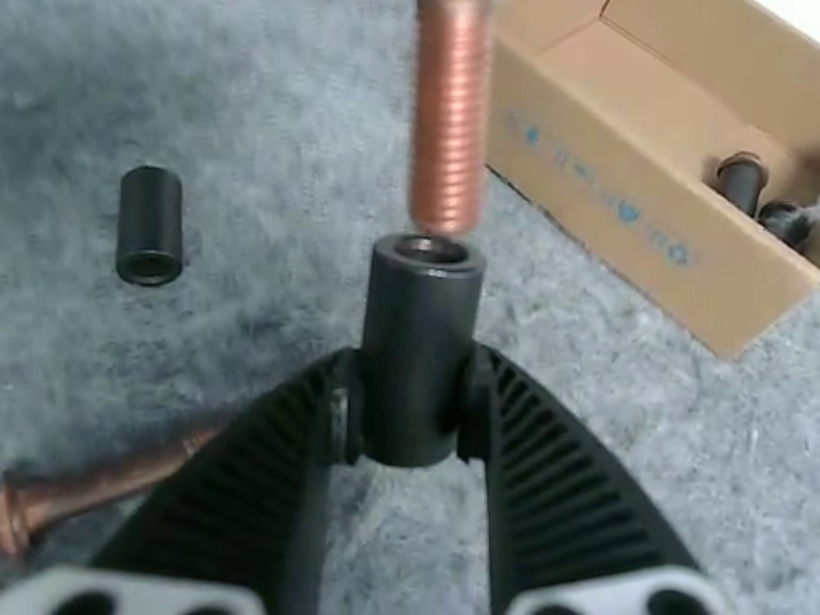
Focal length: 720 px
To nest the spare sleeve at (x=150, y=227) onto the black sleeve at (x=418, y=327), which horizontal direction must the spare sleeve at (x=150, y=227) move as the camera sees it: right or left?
Right.
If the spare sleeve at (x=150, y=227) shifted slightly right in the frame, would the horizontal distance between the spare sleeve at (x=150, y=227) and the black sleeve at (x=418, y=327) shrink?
Yes.
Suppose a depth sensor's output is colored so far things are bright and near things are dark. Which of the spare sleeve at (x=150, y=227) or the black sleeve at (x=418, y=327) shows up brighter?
The spare sleeve.
